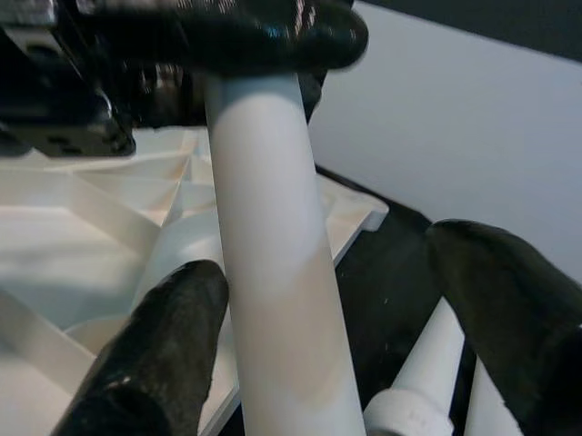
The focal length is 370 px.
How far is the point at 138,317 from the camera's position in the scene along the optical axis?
7.0 centimetres

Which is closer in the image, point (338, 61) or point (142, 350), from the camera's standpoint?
point (142, 350)

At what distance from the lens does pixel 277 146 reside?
0.319ft

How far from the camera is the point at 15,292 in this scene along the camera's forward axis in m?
0.205

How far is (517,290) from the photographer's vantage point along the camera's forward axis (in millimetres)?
67

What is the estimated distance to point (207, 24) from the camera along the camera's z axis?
0.081m

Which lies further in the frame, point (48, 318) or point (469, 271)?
point (48, 318)

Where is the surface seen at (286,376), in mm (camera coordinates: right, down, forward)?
(-1, 39, 88)

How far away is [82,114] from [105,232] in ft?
0.708

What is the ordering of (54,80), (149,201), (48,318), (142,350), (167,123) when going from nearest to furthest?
1. (142,350)
2. (54,80)
3. (167,123)
4. (48,318)
5. (149,201)

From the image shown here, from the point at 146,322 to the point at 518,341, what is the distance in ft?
0.219

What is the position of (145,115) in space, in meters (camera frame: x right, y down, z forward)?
(-0.045, -0.030, 0.113)

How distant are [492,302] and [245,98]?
0.076 metres

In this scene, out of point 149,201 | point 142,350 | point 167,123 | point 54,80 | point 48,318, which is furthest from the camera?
point 149,201

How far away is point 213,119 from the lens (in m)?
0.105

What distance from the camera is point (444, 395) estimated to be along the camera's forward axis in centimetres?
26.1

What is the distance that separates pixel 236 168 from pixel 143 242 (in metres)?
0.211

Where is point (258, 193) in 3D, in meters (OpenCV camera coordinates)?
(-0.008, -0.005, 0.096)

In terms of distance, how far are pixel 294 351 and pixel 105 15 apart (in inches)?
3.43

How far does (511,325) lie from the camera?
0.066m

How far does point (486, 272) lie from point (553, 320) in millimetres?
18

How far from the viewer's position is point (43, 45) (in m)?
0.076

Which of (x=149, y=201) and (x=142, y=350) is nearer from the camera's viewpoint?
(x=142, y=350)
